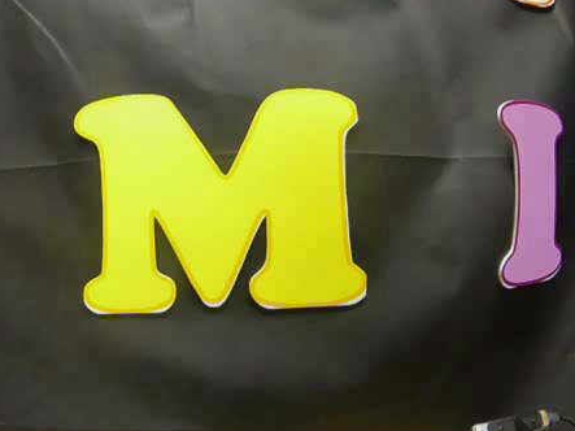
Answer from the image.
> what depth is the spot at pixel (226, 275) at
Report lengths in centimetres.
I'd estimate 42.9 cm.
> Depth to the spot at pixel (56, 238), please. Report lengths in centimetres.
37.5 cm, roughly.
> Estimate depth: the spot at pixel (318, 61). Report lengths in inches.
Its depth is about 19.0 in.
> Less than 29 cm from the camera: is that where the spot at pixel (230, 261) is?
No.
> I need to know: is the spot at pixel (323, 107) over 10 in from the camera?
Yes.
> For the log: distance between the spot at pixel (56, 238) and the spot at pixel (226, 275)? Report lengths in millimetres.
approx 185 mm
